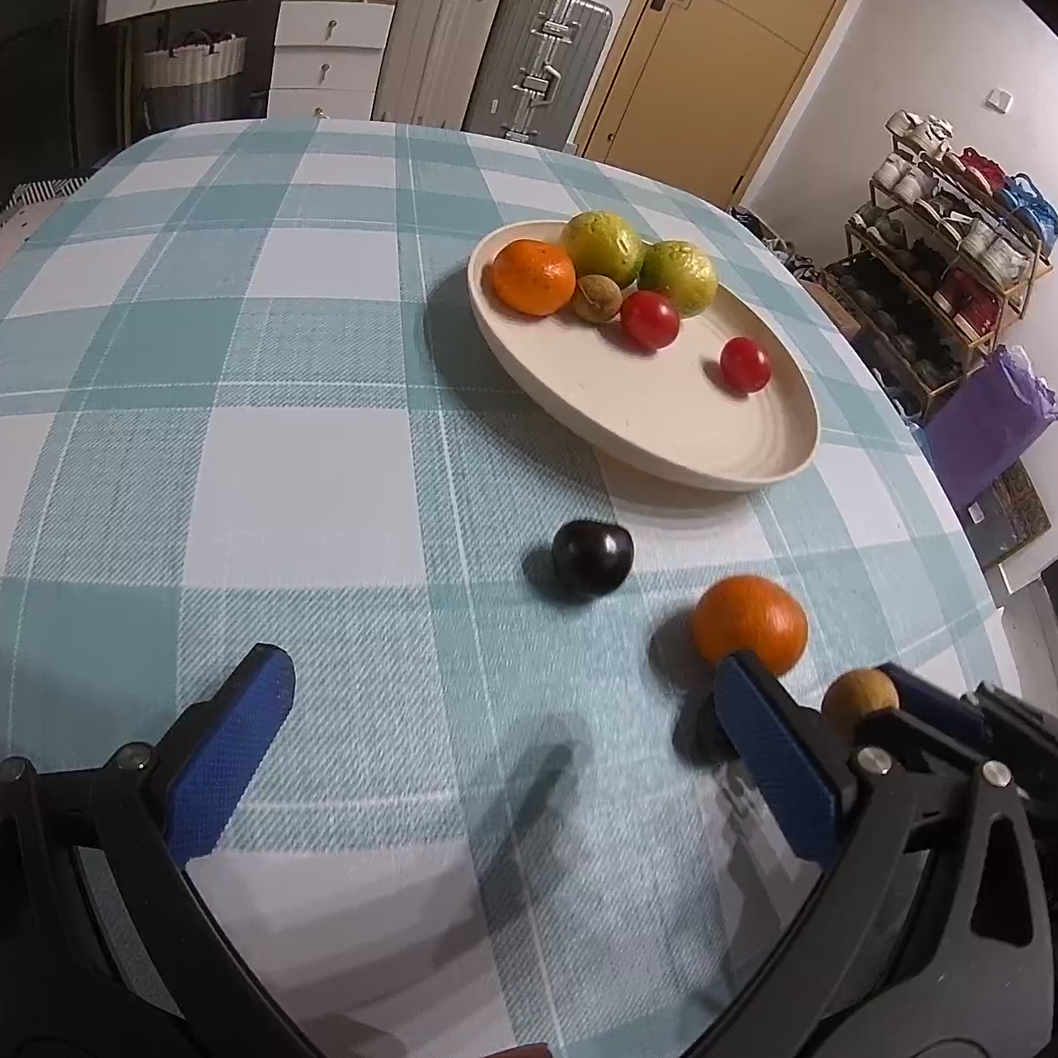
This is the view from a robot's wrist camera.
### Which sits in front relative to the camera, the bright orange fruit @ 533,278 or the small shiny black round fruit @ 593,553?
the small shiny black round fruit

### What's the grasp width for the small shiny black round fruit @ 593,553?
roughly 2.5 centimeters

